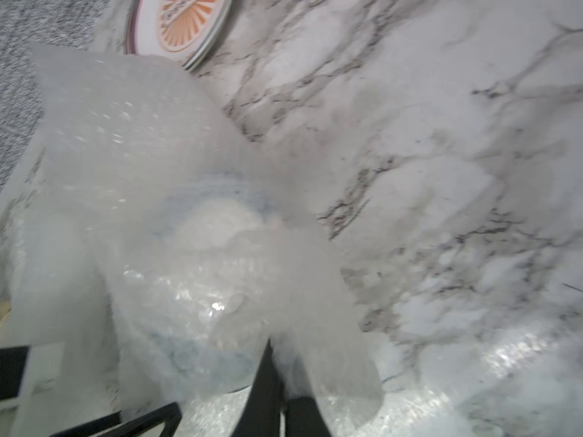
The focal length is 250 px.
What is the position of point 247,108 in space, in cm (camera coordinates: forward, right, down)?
(24.6, -4.5, -10.5)

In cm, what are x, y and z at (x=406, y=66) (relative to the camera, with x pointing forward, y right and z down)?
(18.7, 8.7, -10.8)

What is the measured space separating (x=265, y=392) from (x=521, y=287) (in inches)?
6.42

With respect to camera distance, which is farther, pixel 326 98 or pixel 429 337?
pixel 326 98

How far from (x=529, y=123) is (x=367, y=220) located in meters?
0.111

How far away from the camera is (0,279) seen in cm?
44.3

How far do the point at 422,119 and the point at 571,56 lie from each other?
81 millimetres

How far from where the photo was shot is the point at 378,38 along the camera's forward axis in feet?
0.649

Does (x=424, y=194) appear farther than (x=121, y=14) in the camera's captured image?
No

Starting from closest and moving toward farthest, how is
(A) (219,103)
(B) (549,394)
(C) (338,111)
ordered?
(B) (549,394)
(C) (338,111)
(A) (219,103)

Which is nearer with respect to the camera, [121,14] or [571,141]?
[571,141]

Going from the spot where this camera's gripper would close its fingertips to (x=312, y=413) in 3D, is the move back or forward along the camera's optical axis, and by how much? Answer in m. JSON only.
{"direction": "back", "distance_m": 0.035}

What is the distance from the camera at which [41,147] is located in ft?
1.424

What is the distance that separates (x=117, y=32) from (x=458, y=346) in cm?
55.2

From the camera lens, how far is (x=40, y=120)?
1.566 feet

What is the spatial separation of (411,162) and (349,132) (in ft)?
0.174

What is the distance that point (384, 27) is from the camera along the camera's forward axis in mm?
197

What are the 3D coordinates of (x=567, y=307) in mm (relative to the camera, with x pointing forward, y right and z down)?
(140, 151, 46)

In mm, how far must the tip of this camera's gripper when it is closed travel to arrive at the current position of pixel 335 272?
103

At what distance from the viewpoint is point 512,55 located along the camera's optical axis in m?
0.160

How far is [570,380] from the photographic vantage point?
13.7 centimetres

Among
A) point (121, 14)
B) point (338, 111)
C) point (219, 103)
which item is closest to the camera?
point (338, 111)

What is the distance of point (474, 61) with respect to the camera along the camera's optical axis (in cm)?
16.9

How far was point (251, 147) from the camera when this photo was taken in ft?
0.759

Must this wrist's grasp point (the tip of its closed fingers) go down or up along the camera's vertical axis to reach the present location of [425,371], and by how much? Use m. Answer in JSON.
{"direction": "down", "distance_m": 0.044}

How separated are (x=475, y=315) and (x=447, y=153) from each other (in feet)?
0.323

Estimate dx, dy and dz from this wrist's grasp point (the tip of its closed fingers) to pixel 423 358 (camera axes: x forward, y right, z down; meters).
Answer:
(0.068, 0.088, 0.036)
